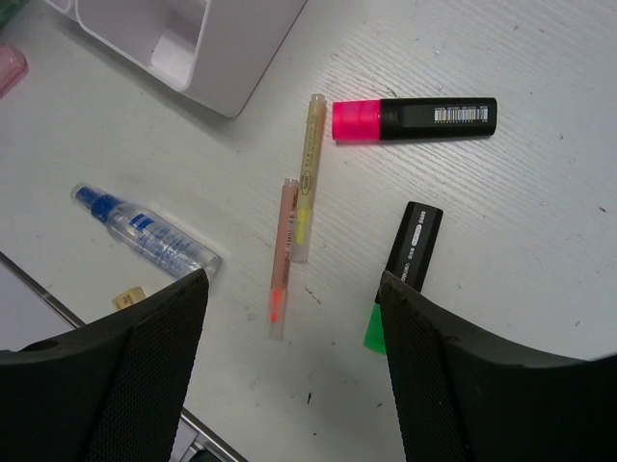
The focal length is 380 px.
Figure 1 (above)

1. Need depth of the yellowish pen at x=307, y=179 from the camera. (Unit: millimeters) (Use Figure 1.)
268 mm
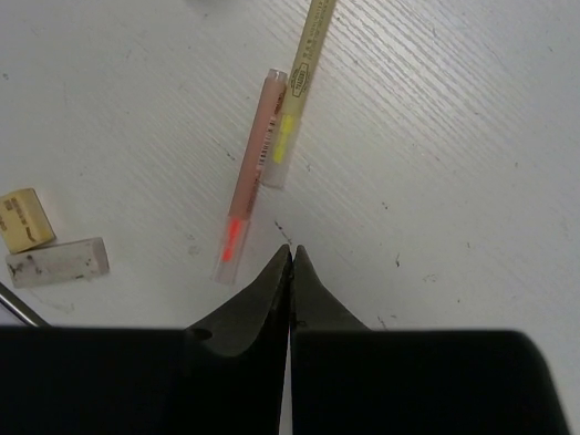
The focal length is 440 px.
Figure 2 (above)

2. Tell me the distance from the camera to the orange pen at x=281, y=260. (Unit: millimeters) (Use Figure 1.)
277 mm
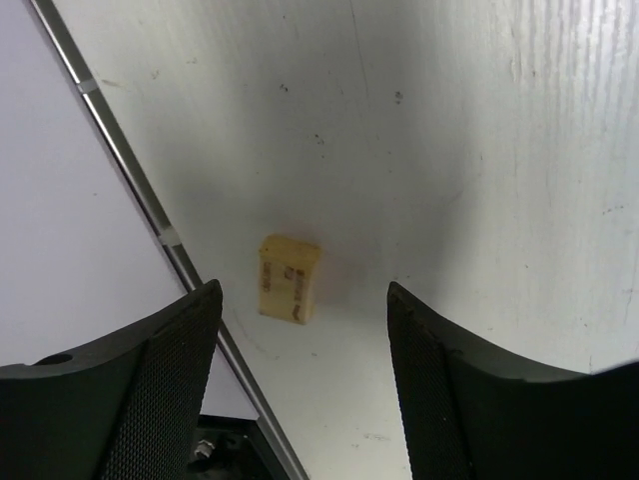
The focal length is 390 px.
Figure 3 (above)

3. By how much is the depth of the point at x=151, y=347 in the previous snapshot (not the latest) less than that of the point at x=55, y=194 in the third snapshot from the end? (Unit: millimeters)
296 mm
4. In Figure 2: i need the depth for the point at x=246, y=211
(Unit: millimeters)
239 mm
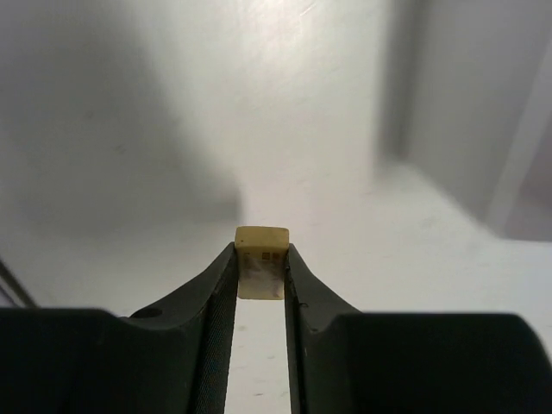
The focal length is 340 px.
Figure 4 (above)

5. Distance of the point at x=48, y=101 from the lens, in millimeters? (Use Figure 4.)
137 mm
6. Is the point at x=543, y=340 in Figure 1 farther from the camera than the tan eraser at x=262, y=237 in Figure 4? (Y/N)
Y
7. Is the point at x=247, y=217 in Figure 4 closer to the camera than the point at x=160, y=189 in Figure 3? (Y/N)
N
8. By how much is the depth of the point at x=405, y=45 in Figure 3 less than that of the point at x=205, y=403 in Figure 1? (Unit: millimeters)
201 mm
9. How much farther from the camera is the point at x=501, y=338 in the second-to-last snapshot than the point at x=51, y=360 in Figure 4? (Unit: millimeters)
123 mm
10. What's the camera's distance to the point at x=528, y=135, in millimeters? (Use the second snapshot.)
220 mm
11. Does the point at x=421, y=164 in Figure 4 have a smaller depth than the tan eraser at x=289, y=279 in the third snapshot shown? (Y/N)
N
